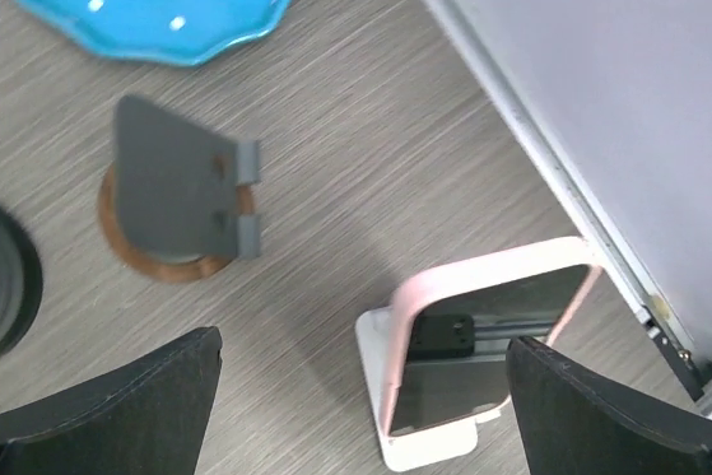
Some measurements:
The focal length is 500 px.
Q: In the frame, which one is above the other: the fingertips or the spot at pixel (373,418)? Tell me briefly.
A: The fingertips appear above the spot at pixel (373,418) in the frame.
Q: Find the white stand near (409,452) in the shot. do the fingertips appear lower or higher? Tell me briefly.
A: In the shot, the fingertips appear higher than the white stand near (409,452).
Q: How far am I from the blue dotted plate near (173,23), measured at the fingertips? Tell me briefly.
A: It's 26.8 centimeters.
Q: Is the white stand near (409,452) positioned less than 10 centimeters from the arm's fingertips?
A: No
